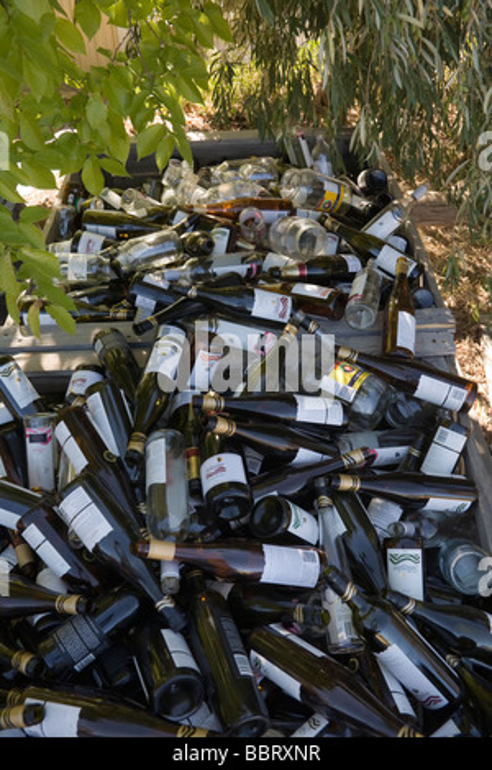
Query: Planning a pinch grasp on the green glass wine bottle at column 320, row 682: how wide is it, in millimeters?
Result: About 74 mm
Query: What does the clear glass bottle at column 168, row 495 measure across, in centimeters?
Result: About 6.5 cm
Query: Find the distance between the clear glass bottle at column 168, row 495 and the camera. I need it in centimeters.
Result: About 165.8 cm
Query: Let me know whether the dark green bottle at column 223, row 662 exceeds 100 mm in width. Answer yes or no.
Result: No
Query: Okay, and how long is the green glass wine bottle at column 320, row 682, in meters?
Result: About 0.271 m
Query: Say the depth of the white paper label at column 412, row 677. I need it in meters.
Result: About 1.519 m
